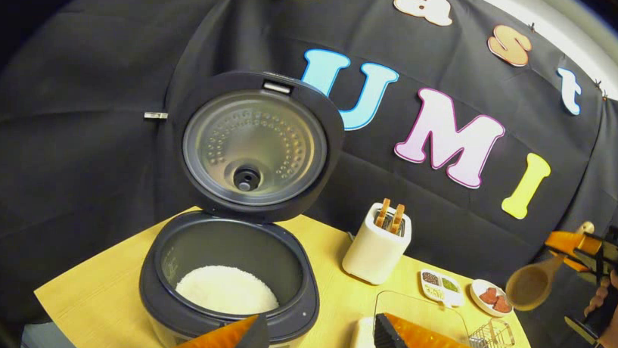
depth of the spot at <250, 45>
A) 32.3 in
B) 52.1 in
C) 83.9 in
A)
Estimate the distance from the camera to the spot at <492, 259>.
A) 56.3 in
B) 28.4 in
B)
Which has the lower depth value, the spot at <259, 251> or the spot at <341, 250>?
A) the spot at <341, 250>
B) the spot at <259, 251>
B)
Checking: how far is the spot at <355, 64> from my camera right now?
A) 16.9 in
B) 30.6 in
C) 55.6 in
B)
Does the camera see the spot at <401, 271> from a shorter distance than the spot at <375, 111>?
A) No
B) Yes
B)
